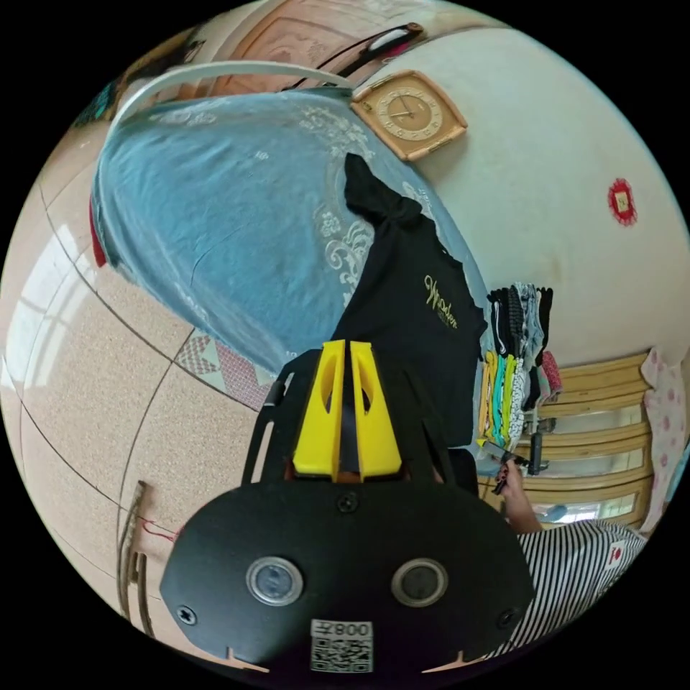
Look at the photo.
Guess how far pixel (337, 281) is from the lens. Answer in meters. Somewhere near 0.359 meters.
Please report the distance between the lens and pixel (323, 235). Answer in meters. I'd estimate 0.349 meters.
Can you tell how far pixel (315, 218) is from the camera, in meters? Maybe 0.340 meters.
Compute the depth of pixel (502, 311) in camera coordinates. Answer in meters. Looks like 1.118 meters.
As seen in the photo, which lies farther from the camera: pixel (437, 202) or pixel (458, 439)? Pixel (437, 202), it's more distant.
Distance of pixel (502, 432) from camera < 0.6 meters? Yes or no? No
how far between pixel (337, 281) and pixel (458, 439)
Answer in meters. Somewhere around 0.683 meters.
